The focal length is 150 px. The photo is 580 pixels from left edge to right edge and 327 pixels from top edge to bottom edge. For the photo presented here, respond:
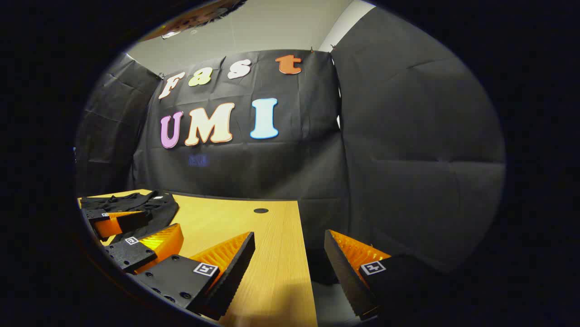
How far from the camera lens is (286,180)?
0.88 m

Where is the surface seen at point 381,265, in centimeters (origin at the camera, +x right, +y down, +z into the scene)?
(5.7, 6.0, 6.1)

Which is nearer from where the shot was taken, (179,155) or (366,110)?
(366,110)

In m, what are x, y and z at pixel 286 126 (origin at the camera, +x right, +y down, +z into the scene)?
(-0.003, -0.352, 0.851)

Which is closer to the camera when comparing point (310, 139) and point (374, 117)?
point (374, 117)

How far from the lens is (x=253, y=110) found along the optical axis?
0.85 meters

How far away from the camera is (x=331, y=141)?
865 mm

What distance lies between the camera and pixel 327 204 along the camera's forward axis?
0.86m

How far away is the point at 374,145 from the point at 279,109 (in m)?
0.61

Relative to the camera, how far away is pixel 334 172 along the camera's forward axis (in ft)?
2.77

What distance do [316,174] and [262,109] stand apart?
0.57 m

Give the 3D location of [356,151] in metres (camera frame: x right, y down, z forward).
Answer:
(0.383, -0.167, 0.748)

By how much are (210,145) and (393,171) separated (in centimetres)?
102.0

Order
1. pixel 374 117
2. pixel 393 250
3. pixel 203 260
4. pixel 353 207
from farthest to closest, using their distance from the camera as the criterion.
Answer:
pixel 353 207
pixel 374 117
pixel 393 250
pixel 203 260

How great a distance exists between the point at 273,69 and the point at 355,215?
1267 mm

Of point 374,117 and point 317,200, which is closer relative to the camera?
point 374,117

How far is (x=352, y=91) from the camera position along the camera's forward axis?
72.1cm

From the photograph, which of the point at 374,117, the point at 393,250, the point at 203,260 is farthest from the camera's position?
the point at 374,117

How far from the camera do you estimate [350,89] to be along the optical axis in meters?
0.74

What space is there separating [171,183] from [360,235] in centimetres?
129.1

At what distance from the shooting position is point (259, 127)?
84.9 cm

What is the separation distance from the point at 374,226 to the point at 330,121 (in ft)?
2.38

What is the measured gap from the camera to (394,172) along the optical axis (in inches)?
19.37
